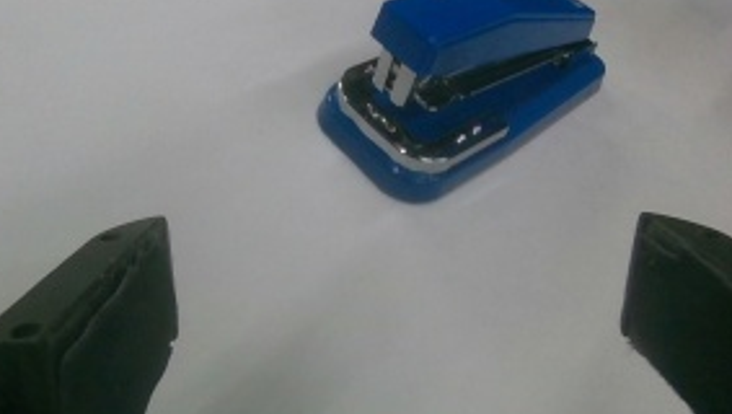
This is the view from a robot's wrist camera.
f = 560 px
Prompt: Guess how far the point at (99, 84) is from the lens. Report lengths in centimeters.
Response: 19.7

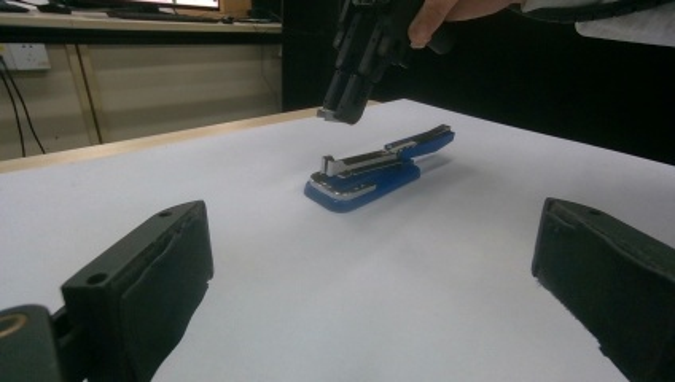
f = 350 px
Prompt: Guess how far the point at (93, 249) is from the lens. Report lengths in centimeters.
Response: 24.2

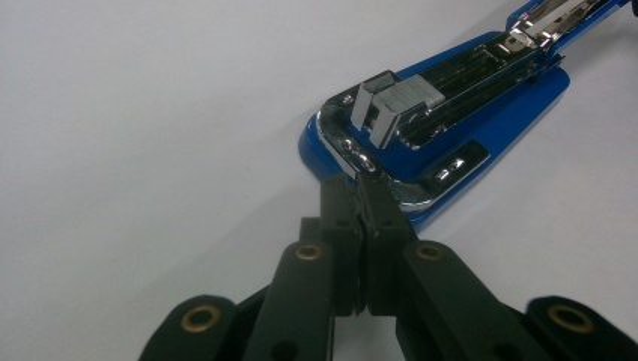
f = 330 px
Prompt: Guess how far the point at (384, 208) is from the lens. Report lengths in centimeters.
Response: 7.6

